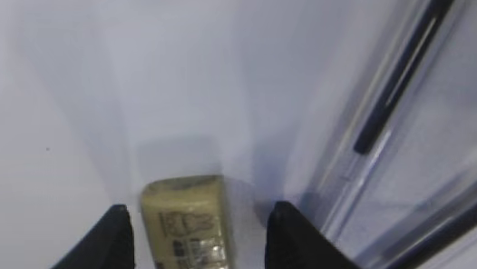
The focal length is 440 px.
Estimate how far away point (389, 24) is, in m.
0.103
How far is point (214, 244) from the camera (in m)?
0.119
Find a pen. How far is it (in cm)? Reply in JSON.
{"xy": [403, 95], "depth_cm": 10.9}
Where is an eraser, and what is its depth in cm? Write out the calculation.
Position in the image: (188, 234)
Endpoints: (149, 243), (232, 232)
Size in the image = √((232 − 149)² + (243 − 232)²) = 84 px
Physical size ≈ 2.3 cm
Depth = focal length × physical size / size in the image = 440 × 2.3 / 84 = 12.0 cm
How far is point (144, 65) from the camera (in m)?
0.114
